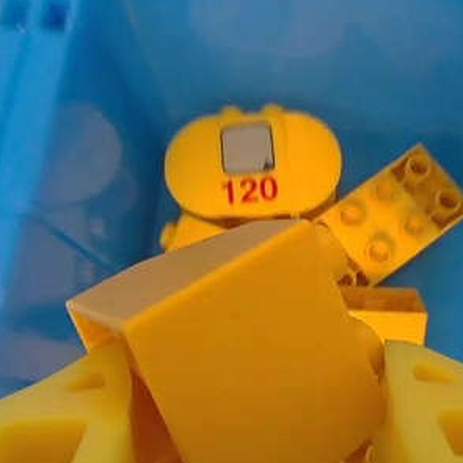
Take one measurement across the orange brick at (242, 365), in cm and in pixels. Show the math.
True size ≈ 2.8 cm
Edges: (163, 418), (342, 299)
Size in the image = sqrt((342 - 163)^2 + (418 - 299)^2) = 215 px
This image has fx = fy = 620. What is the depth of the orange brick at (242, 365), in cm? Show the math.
Distance = focal length * true size / size in the image = 620 * 2.8 / 215 = 8.1 cm
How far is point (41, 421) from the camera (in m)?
0.071
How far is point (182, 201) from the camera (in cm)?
21.5
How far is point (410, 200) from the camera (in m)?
0.224
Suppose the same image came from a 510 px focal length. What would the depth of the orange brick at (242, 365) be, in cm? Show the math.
Distance = focal length * true size / size in the image = 510 * 2.8 / 215 = 6.6 cm
